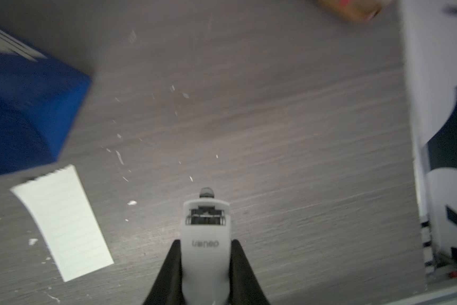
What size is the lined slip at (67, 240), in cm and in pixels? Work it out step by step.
Actual size ≈ 13.0 cm
Endpoints: (41, 176), (82, 275)
Size in the image = √((82 - 41)² + (275 - 176)²) = 107 px
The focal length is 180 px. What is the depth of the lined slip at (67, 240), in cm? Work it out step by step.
Depth = focal length · actual size / size in the image = 180 · 13.0 / 107 = 21.9 cm
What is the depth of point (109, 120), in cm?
21.6
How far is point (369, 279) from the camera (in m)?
0.24
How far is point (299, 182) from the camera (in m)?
0.23
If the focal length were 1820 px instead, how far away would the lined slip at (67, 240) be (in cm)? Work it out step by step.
Depth = focal length · actual size / size in the image = 1820 · 13.0 / 107 = 221.1 cm
